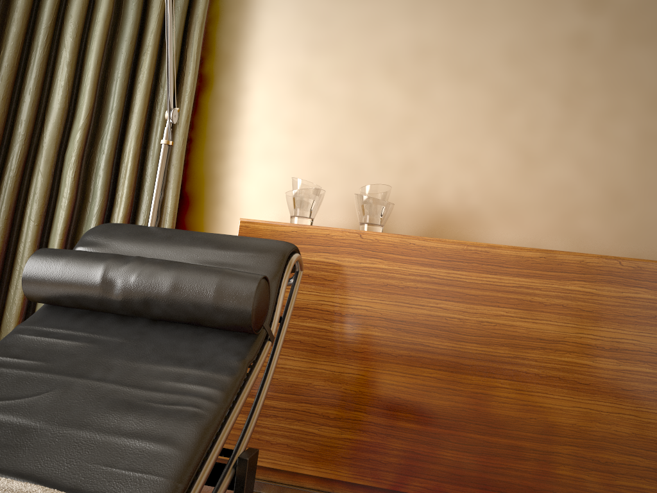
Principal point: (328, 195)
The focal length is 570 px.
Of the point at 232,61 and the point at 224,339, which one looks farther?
the point at 232,61

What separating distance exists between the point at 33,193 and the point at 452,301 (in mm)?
1549

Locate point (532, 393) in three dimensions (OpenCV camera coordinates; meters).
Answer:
(0.64, 0.62, 1.78)

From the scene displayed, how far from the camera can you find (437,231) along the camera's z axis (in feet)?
7.71

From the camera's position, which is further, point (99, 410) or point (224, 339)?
point (224, 339)

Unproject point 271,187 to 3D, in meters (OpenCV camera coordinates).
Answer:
(-0.25, -0.03, 2.50)

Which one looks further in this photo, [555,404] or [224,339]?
[555,404]

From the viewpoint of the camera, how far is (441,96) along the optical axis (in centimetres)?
245

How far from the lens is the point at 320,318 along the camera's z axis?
1928 millimetres

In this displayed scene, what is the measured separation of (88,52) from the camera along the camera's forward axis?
2.21 metres

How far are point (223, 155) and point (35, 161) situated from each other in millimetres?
768

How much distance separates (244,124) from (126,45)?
23.6 inches

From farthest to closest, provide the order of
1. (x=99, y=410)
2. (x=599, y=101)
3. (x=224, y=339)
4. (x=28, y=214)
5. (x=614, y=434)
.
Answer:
(x=599, y=101) → (x=28, y=214) → (x=614, y=434) → (x=224, y=339) → (x=99, y=410)

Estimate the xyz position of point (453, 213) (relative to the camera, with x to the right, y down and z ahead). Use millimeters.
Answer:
(521, 75, 2354)

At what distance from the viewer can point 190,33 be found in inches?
96.3

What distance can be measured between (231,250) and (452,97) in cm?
140

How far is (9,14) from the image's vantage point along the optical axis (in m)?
2.07

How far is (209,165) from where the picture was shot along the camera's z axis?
2570 mm

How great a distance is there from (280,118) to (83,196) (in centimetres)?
89

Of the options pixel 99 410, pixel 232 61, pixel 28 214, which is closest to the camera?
pixel 99 410

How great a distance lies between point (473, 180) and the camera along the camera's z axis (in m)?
2.36

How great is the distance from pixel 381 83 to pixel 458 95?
0.34m

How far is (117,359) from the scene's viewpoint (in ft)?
3.88
